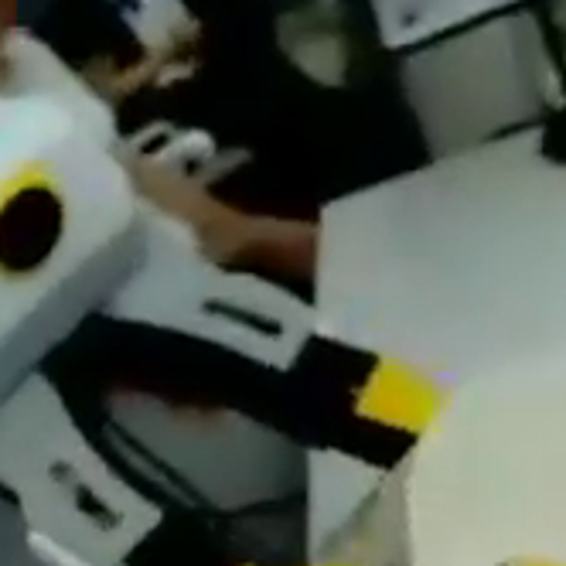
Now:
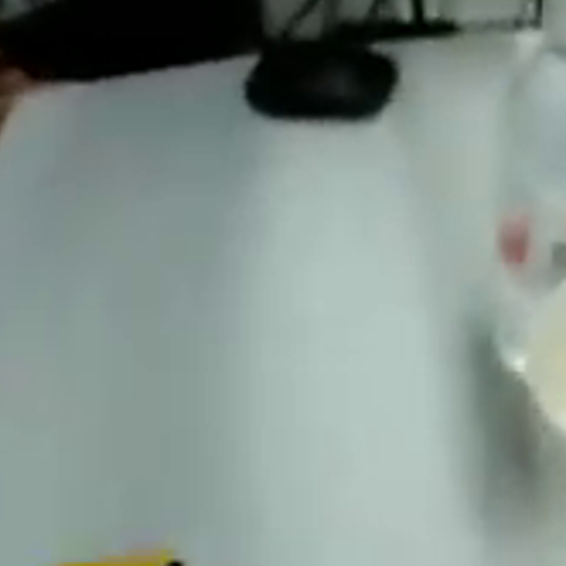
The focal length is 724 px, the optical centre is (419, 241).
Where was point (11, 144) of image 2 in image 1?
[338, 243]
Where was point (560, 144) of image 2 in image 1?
out of view
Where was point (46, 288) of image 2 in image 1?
[441, 332]
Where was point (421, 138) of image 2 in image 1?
out of view
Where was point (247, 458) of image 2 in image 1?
out of view
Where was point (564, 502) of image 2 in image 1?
out of view
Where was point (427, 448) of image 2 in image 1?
out of view
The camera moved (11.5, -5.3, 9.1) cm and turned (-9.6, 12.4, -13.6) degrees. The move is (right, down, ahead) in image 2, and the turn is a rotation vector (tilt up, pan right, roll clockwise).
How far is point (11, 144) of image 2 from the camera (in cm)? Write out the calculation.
Match in image 1: (338, 243)
Lens distortion: too large to triangulate
Depth ≈ 45.0 cm
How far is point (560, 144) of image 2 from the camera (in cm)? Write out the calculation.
Match in image 1: out of view, so can't triangulate
Depth ≈ 21.7 cm
